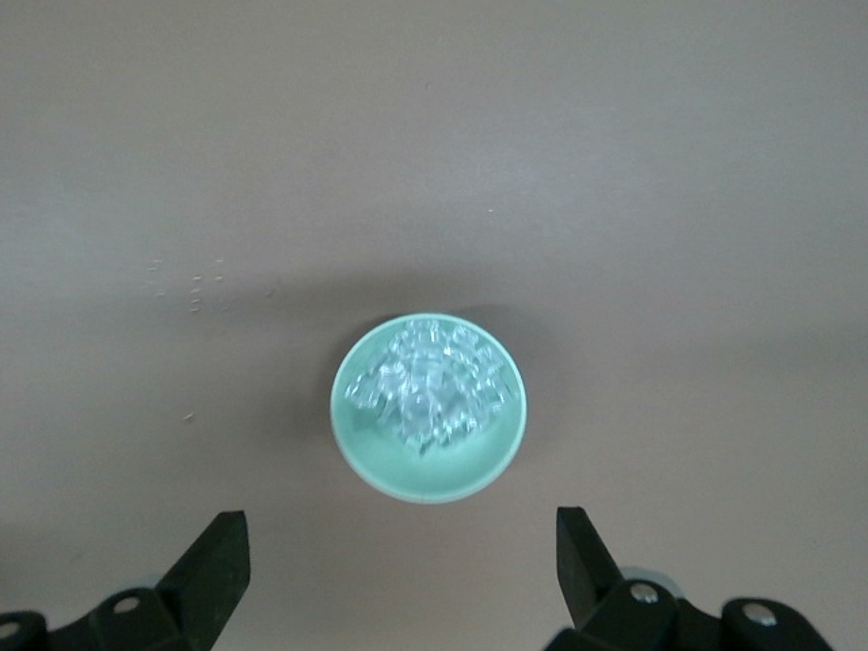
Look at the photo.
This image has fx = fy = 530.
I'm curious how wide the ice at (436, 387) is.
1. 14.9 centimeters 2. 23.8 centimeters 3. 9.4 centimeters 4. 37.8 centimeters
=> 3.
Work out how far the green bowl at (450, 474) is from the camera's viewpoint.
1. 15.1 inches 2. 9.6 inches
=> 1.
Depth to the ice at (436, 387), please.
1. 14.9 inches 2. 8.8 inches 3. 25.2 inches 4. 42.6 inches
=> 1.
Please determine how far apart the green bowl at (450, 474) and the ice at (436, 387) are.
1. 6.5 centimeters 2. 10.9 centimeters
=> 1.
